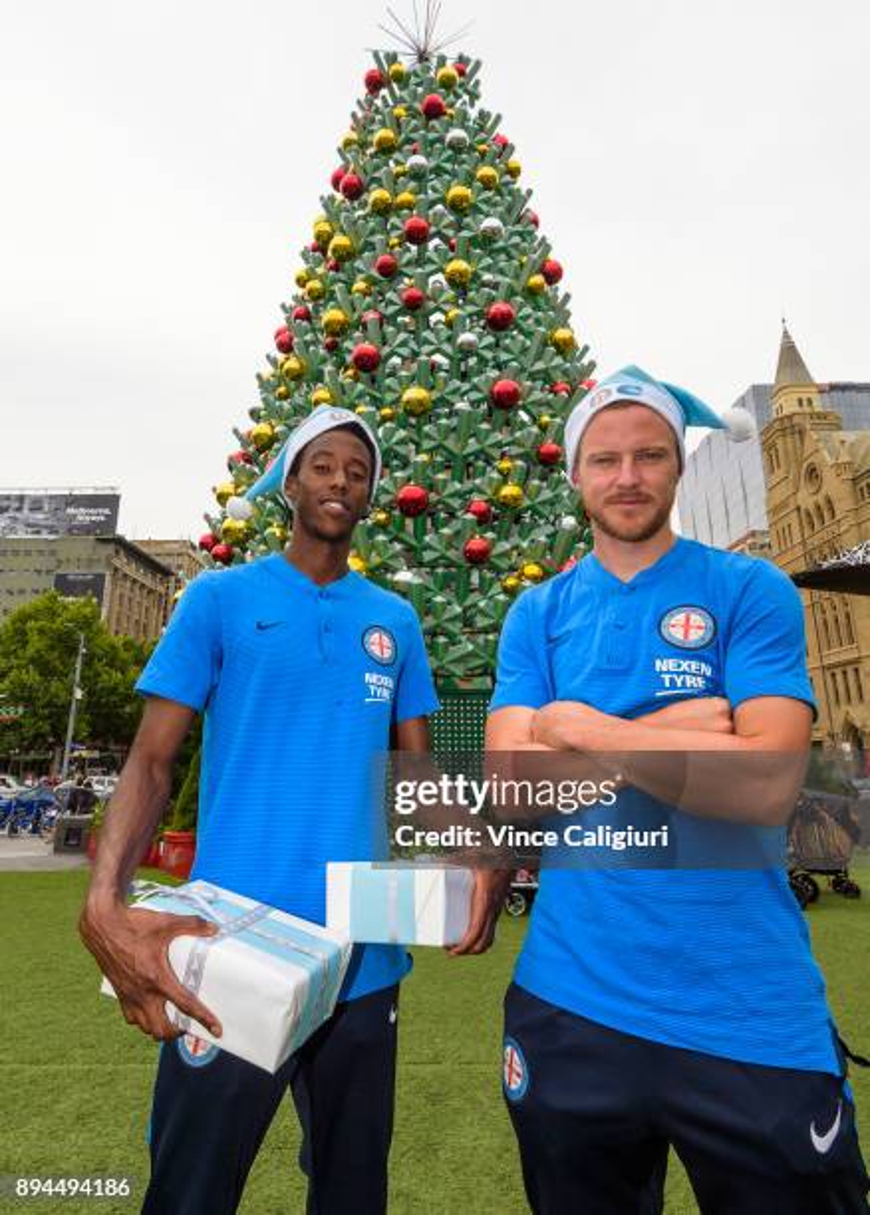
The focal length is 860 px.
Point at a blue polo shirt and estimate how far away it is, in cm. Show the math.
Position in the image: (672, 916)
Endpoints: (644, 570), (700, 1051)
Size in pixels = √((700 - 644)² + (1051 - 570)²) = 484 px
Actual size ≈ 66.5 cm
Distance from the camera = focal length × actual size / size in pixels = 860 × 66.5 / 484 = 118.2 cm
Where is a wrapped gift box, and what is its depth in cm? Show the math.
Position in the image: (251, 969)
Endpoints: (140, 884), (322, 1023)
Size in pixels = √((322 - 140)² + (1023 - 884)²) = 229 px
Actual size ≈ 27.7 cm
Distance from the camera = focal length × actual size / size in pixels = 860 × 27.7 / 229 = 104.0 cm
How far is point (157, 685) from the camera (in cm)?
141.6
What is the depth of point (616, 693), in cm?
123.8
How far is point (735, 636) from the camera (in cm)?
122.8
